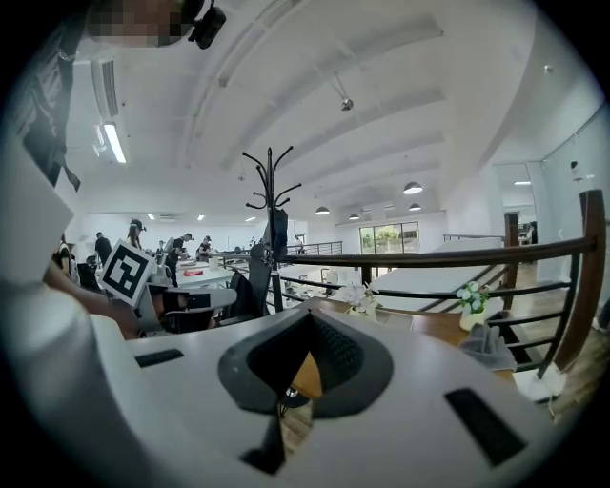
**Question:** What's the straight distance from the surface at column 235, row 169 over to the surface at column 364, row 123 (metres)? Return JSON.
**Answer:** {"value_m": 3.54}

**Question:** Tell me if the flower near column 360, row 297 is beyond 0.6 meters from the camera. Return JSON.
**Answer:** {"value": false}

